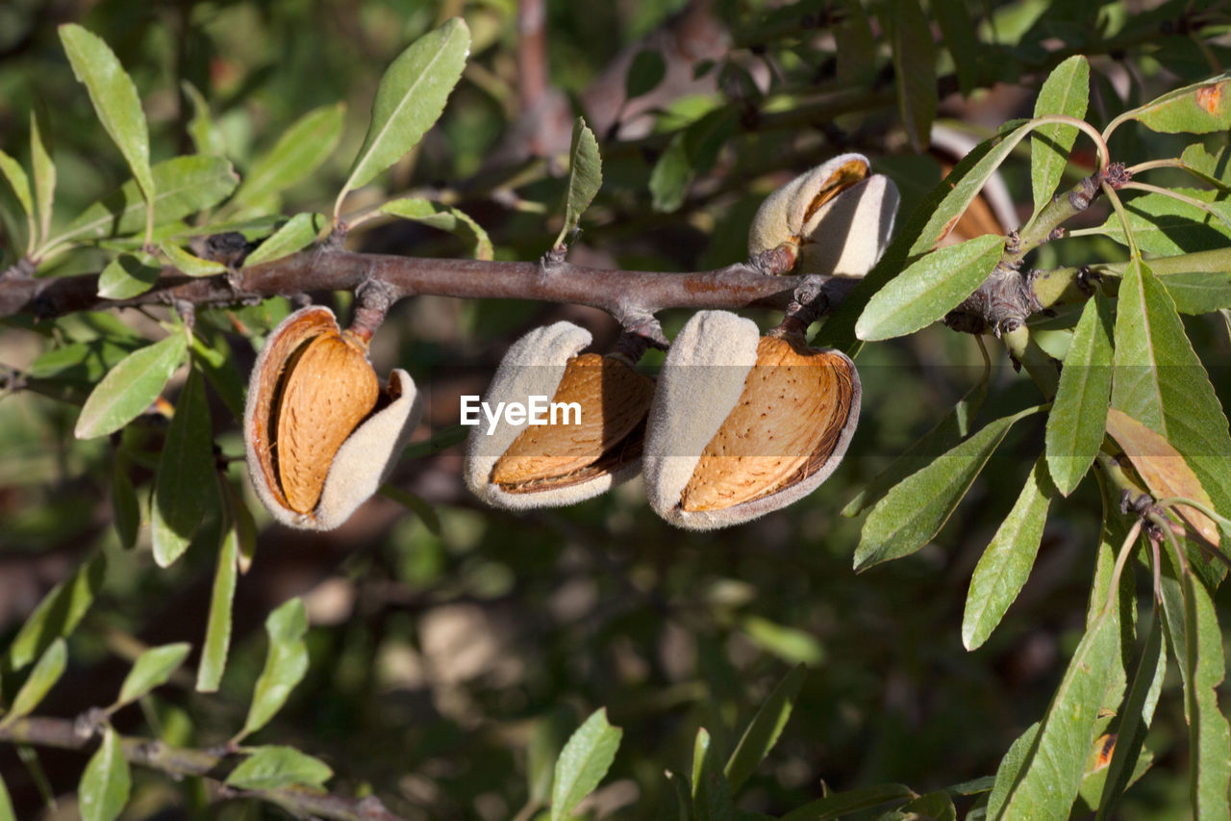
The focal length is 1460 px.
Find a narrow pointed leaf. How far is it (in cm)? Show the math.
Pixel: (1067, 727)
Opposite edges: (1032, 815), (1113, 608)
Apparent size = √((1113 − 1032)² + (815 − 608)²) = 222 px
Real size ≈ 3.5 cm
Depth = focal length × real size / apparent size = 1460 × 3.5 / 222 = 23.0 cm
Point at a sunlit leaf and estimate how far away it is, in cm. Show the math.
Pixel: (1080, 397)
Opposite edges: (1063, 493), (1099, 294)
Apparent size = √((1099 − 1063)² + (493 − 294)²) = 202 px
Real size ≈ 3.1 cm
Depth = focal length × real size / apparent size = 1460 × 3.1 / 202 = 22.4 cm
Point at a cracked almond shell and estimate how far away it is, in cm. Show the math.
Pixel: (323, 422)
Opposite edges: (320, 527), (325, 308)
Apparent size = √((325 − 320)² + (527 − 308)²) = 219 px
Real size ≈ 3.8 cm
Depth = focal length × real size / apparent size = 1460 × 3.8 / 219 = 25.3 cm
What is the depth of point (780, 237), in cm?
26.4
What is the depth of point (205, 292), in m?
0.278
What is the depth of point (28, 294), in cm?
28.7
